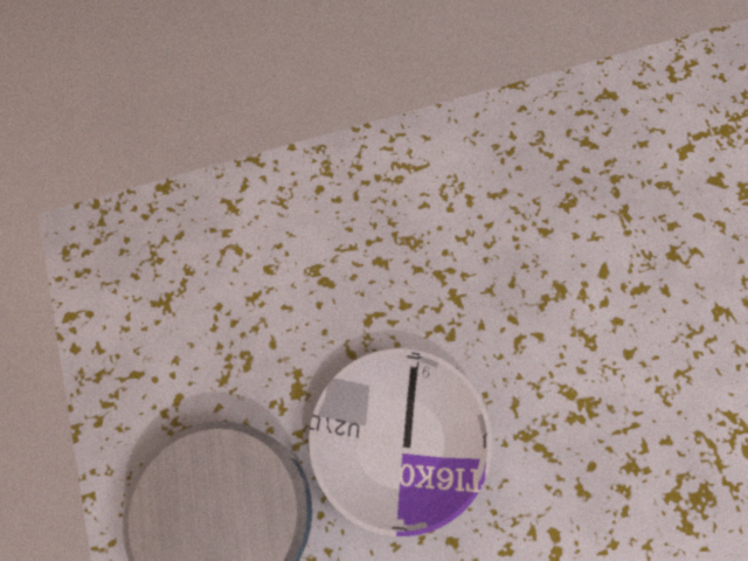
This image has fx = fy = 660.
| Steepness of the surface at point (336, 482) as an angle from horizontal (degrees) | 45 |
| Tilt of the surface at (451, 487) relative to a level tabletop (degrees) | 44 |
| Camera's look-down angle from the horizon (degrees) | 71 |
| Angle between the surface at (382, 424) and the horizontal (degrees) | 0 |
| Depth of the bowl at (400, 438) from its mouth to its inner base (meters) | 0.019 |
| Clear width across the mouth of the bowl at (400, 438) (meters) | 0.085 |
